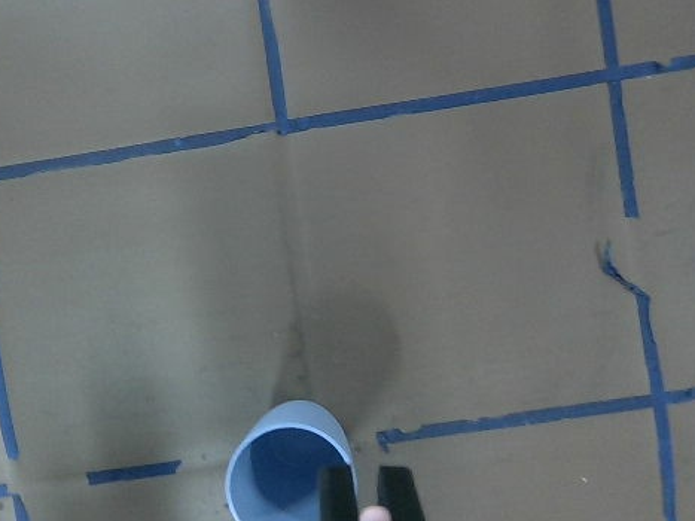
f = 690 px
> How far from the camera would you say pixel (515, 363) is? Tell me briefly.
The estimated depth of pixel (515, 363) from the camera is 20.1 inches.
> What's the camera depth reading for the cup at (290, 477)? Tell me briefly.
Measured from the camera, the cup at (290, 477) is 19.7 inches away.
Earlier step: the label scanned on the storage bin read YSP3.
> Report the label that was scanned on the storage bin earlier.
The label was YSP3.
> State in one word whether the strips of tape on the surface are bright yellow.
Blue
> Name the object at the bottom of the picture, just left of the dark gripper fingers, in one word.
Cup
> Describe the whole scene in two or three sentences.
A light blue cup lies on a greyish-brown surface marked with strips of blue tape that form a rough grid. Dark gripper fingers reach in from the bottom edge, with a small pinkish object between them. Soft shadows fall across the middle of the surface.
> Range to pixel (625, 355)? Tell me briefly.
Pixel (625, 355) sits 20.1 inches from the camera.
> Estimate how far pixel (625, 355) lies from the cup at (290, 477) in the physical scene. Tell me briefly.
Pixel (625, 355) lies at a distance from the cup at (290, 477) of about 10.2 inches.
